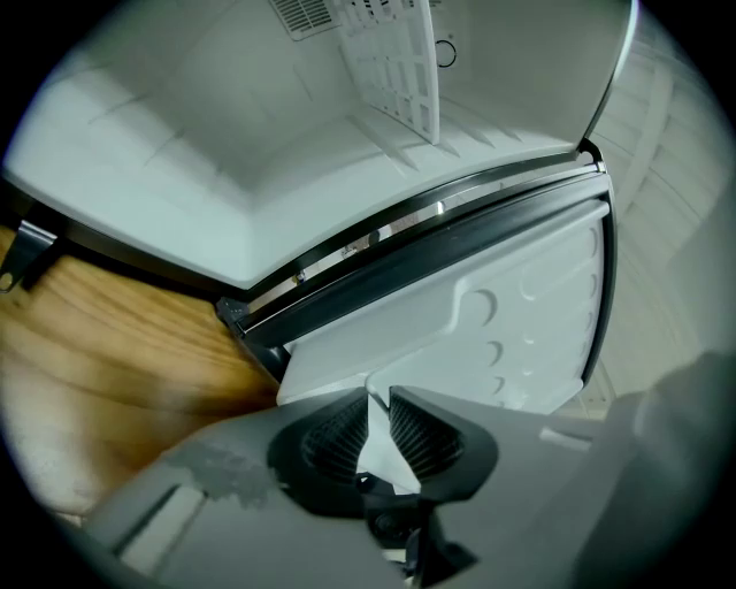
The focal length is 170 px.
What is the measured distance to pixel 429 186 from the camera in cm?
12.0

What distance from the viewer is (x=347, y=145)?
0.461 ft

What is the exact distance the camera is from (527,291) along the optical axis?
13.6cm

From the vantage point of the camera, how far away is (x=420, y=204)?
0.13m

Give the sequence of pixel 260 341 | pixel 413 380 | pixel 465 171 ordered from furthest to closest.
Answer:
pixel 413 380 → pixel 260 341 → pixel 465 171

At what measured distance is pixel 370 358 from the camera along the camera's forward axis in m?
0.10

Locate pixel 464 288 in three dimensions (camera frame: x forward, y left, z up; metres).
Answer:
(0.108, -0.059, 0.008)

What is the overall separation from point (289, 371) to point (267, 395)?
0.08 metres

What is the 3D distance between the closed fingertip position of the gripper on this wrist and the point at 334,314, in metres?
0.06

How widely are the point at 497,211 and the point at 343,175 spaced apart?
12.7 centimetres

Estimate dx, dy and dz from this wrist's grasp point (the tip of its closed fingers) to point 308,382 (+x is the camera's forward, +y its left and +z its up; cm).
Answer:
(-1.1, 5.0, 0.2)

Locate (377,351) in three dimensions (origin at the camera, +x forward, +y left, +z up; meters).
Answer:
(0.092, -0.001, -0.028)

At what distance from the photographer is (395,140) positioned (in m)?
0.13

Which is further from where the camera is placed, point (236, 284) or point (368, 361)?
point (236, 284)

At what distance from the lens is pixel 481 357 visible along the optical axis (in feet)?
0.53

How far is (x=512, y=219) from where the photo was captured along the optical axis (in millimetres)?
101

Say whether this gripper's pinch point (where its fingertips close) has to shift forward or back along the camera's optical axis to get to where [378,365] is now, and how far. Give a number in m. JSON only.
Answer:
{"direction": "back", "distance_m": 0.022}

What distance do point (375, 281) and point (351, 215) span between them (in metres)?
0.06

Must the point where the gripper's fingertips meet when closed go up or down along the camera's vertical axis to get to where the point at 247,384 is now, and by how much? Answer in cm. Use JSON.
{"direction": "down", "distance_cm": 3.4}

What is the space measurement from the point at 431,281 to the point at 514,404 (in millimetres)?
268

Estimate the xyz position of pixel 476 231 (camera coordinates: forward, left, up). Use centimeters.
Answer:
(10.5, -7.0, 4.7)

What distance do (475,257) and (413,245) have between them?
0.153 ft

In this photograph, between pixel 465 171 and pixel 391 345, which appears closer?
pixel 391 345

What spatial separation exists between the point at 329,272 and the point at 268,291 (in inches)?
3.00

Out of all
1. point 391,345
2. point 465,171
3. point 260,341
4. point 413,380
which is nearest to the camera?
point 391,345

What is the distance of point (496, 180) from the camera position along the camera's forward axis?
119mm

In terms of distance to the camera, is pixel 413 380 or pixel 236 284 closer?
pixel 236 284
